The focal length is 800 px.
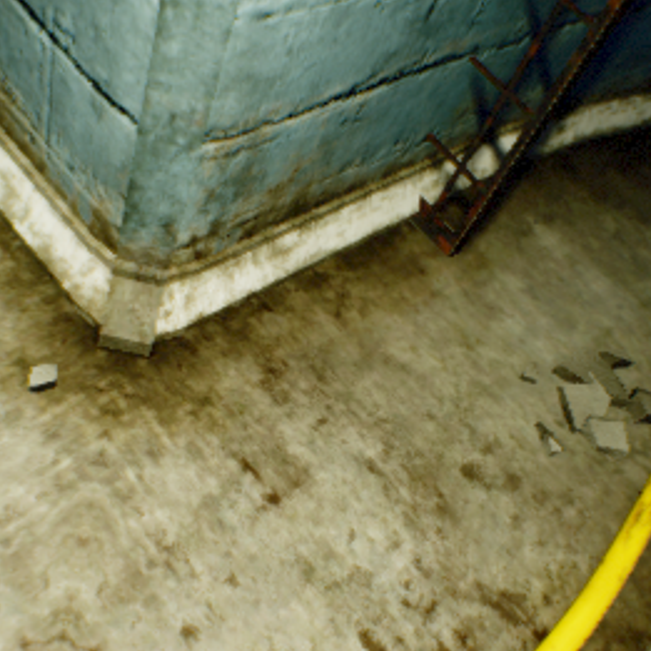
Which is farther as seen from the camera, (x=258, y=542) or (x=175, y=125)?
(x=258, y=542)

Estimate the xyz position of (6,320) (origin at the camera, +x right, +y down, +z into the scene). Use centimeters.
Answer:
(-85, 0, 214)

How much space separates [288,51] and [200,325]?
2.77 ft

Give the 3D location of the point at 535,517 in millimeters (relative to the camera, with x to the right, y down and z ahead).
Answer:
(621, 577, 2319)

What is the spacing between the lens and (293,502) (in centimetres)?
209

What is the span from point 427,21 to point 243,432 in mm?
1180

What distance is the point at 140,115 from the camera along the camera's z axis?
70.3 inches

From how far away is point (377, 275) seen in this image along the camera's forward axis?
270 cm

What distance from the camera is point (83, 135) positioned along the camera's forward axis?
78.8 inches

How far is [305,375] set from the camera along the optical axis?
2.36m

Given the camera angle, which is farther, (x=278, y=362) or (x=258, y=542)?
(x=278, y=362)

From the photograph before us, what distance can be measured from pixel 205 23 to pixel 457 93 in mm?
1215

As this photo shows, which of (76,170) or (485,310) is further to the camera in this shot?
(485,310)

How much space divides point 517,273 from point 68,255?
158cm

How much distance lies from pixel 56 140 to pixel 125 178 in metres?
0.28

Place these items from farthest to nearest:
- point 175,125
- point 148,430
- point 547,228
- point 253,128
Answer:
point 547,228 → point 148,430 → point 253,128 → point 175,125

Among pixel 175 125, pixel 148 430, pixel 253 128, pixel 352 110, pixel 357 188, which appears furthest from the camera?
pixel 357 188

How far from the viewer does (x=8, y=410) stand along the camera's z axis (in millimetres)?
1988

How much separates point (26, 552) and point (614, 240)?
99.3 inches

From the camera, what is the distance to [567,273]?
3.05m

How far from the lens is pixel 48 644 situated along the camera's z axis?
1.69 metres

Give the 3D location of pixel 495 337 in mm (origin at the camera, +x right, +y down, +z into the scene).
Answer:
(575, 54, 2710)

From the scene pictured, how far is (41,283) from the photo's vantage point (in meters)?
2.25
